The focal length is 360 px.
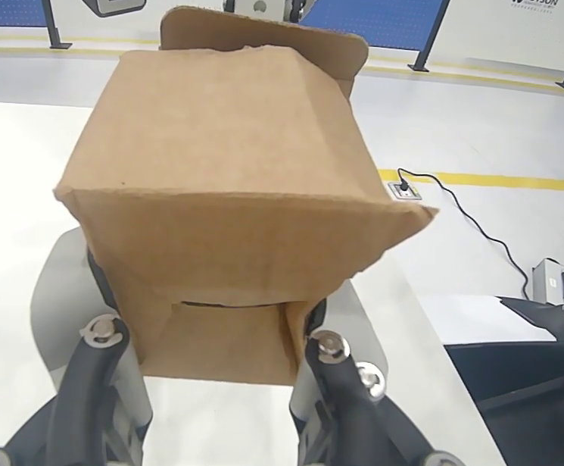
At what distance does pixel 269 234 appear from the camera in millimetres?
83

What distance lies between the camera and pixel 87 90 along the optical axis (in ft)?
6.756

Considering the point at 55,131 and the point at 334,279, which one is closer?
the point at 334,279

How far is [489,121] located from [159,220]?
297.8 centimetres

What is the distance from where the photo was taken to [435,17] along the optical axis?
308.2cm

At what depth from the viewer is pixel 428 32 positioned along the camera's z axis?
315.4 cm

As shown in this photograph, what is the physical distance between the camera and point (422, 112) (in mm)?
2562

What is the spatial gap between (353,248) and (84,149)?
0.067m

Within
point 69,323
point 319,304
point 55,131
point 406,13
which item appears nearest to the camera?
point 69,323

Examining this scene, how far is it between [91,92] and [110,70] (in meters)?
0.377

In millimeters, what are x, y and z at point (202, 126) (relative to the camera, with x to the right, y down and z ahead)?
(-19, -26, 89)

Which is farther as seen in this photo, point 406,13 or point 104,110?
point 406,13

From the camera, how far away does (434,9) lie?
9.986 ft

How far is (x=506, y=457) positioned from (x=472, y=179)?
160.7cm

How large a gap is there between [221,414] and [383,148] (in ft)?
6.515

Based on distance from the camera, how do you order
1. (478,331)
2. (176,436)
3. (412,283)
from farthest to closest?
(412,283) → (478,331) → (176,436)

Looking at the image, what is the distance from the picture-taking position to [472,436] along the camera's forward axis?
0.293 metres

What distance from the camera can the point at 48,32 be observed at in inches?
99.38

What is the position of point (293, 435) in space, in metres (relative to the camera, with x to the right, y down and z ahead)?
(0.009, 0.146, 0.256)

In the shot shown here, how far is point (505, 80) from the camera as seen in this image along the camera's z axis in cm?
341.9

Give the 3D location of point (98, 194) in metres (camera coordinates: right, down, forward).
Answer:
(-0.038, -0.008, 0.071)

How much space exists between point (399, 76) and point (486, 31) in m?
0.855

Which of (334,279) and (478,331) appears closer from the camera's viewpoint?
(334,279)
